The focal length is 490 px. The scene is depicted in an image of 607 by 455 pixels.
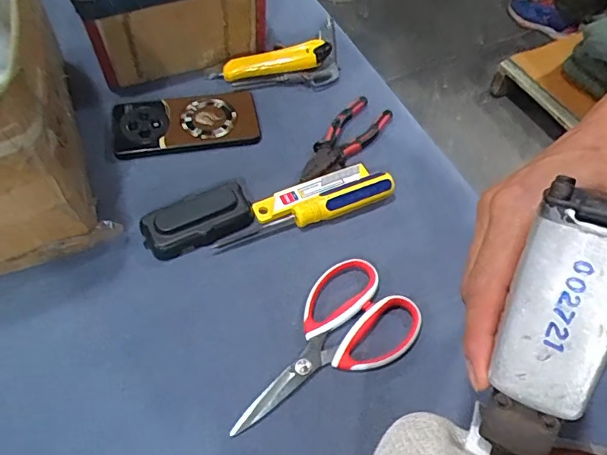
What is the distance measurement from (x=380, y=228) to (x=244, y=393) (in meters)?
0.218

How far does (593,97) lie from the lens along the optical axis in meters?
1.473

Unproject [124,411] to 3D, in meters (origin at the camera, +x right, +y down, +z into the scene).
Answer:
(-0.148, 0.152, 0.408)

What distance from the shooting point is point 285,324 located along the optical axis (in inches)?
17.86

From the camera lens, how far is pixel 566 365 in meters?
0.194

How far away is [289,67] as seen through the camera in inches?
24.81

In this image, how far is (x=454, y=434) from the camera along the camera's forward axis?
0.251 m

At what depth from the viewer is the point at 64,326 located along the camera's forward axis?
0.442 meters

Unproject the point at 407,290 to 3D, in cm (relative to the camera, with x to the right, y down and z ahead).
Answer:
(10.2, 6.2, 47.9)

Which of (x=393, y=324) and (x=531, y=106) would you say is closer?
(x=393, y=324)

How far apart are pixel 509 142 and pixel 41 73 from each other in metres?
1.522

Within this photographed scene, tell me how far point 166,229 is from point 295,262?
130mm

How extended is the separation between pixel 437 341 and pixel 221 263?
21.9 centimetres

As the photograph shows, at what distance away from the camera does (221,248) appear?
0.489 meters

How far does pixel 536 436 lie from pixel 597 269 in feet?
0.282

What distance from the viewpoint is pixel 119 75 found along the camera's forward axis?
60.9cm

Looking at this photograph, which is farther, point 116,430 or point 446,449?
point 116,430

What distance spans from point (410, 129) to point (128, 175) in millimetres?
334

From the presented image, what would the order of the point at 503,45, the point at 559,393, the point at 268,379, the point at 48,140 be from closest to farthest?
1. the point at 559,393
2. the point at 48,140
3. the point at 268,379
4. the point at 503,45

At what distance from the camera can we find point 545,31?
72.23 inches

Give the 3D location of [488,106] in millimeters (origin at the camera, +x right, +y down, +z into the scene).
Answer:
(641, -417, 1700)

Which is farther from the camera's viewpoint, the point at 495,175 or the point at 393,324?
the point at 495,175

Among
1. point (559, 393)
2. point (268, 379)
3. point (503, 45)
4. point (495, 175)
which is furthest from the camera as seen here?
point (503, 45)
